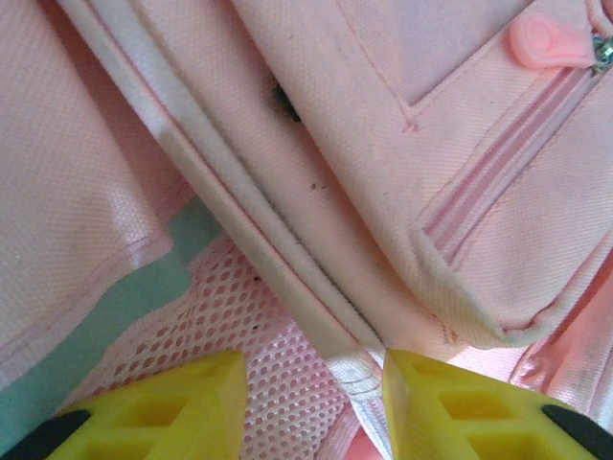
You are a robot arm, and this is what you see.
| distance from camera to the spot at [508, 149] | 110 millimetres |
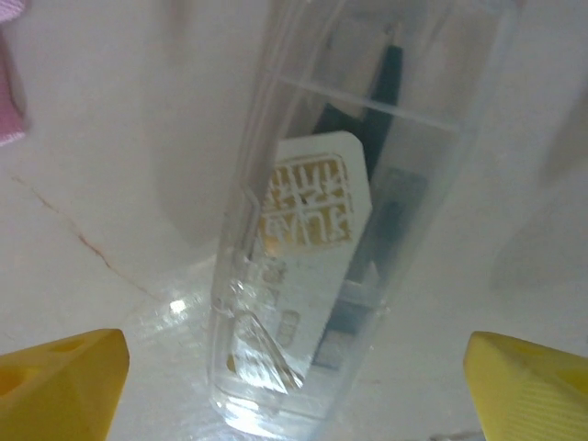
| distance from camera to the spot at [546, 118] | 81 millimetres |
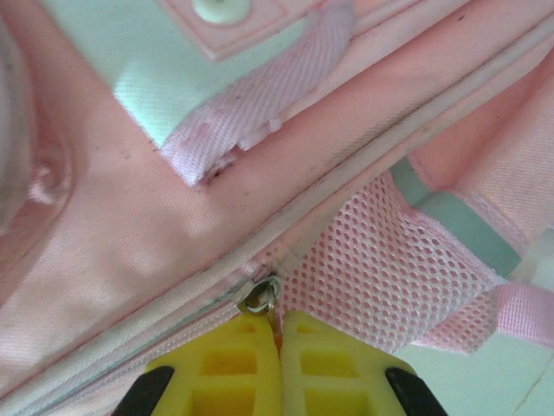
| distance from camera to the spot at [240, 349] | 72 millimetres |
